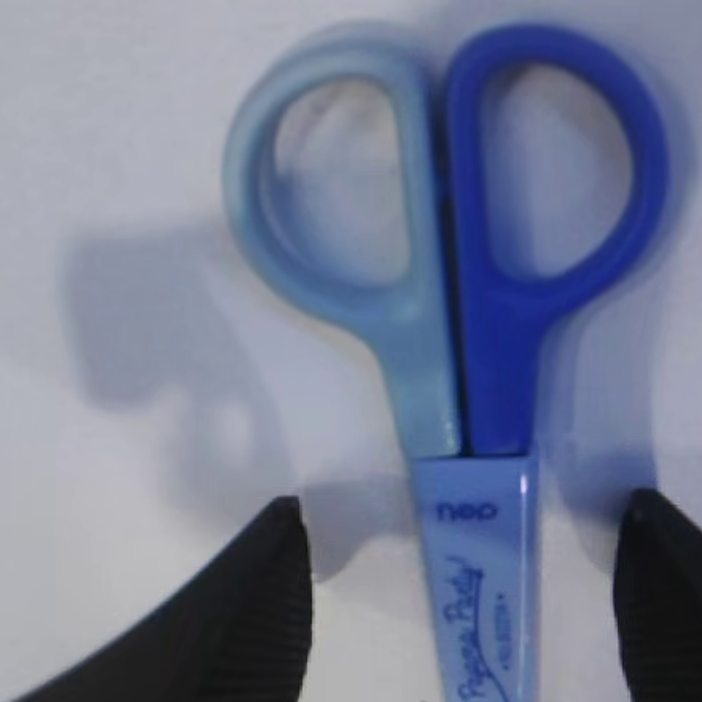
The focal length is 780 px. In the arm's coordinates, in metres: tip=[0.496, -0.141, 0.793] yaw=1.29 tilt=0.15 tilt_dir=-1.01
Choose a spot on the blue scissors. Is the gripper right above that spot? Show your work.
Blue scissors: at (454, 333)
Going straight down, the gripper lands at: (459, 514)
Error right in the picture ~ -0.001 m
Error up in the picture ~ 0.033 m
Picture right, in the arm's axes = (cos(yaw), sin(yaw)) = (cos(1.29), sin(1.29)) = (0.277, 0.961)
Picture up, in the arm's axes = (-sin(yaw), cos(yaw)) = (-0.961, 0.277)
Move = error right * picture right + error up * picture up = -0.001 * (0.277, 0.961) + 0.033 * (-0.961, 0.277) = (-0.032, 0.008) m
New position = tip + move = (0.496, -0.141) + (-0.032, 0.008) = (0.464, -0.133) m
Distance to move = sqrt((-0.032)**2 + 0.008**2) = 0.033 m
Lined up (within 0.02 m)? 0.033 >= 0.02, so no
